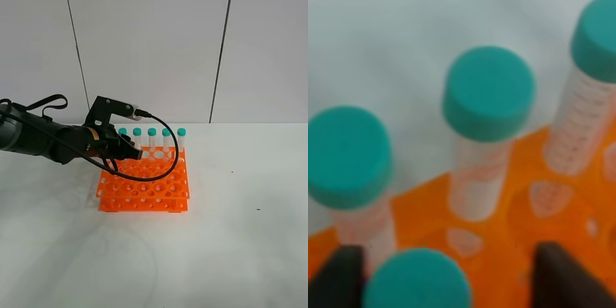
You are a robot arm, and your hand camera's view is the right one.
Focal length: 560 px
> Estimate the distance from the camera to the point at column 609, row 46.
~16.7 cm
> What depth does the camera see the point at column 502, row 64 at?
~17.0 cm
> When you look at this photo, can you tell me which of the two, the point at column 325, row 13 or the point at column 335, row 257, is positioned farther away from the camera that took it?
The point at column 325, row 13
